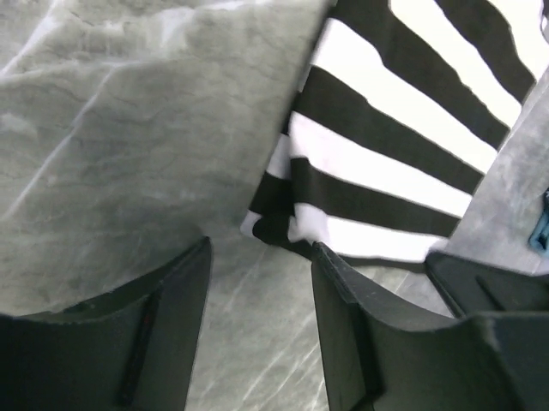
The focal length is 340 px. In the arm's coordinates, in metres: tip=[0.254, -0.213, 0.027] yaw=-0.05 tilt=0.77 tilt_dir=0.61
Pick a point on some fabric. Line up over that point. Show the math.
Fabric: at (414, 87)
Where the gripper would land: (240, 233)
Gap right in the image ≈ 0.102 m
Gap up in the image ≈ 0.062 m
Image right, in the arm's axes = (cos(yaw), sin(yaw)) = (cos(-0.05), sin(-0.05)) = (0.999, -0.050)
Image up, in the arm's axes = (-sin(yaw), cos(yaw)) = (0.050, 0.999)
Move = gap right × image right + gap up × image up = 0.102 × (0.999, -0.050) + 0.062 × (0.050, 0.999) = (0.105, 0.057) m
Target = tip + move = (0.254, -0.213) + (0.105, 0.057) = (0.359, -0.156) m
Length of the move = √(0.105² + 0.057²) = 0.119 m
Lined up before moving (within 0.02 m)? 0.119 ≥ 0.02, so no
